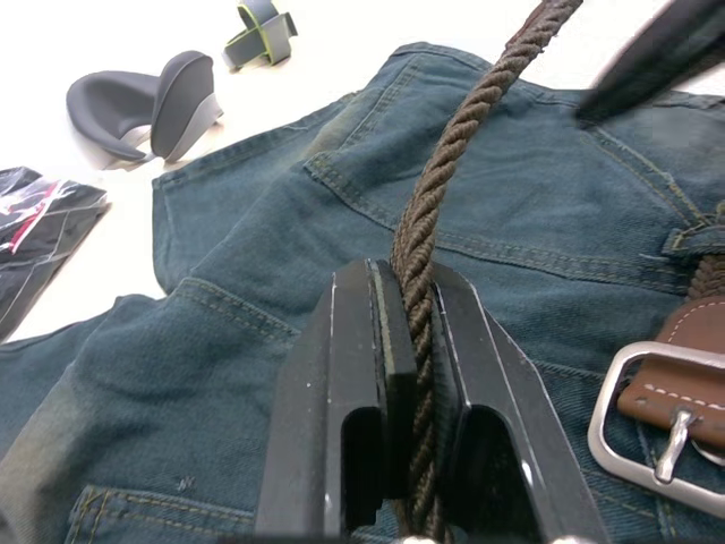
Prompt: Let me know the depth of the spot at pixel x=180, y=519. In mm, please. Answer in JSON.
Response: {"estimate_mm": 161}

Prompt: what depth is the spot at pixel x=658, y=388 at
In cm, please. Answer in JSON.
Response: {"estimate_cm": 14.4}

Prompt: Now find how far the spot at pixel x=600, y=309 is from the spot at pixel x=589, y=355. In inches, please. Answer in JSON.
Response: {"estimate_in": 1.0}

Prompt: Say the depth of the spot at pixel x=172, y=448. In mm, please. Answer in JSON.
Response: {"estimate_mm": 172}

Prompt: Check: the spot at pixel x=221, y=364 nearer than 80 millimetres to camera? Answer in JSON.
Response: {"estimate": false}

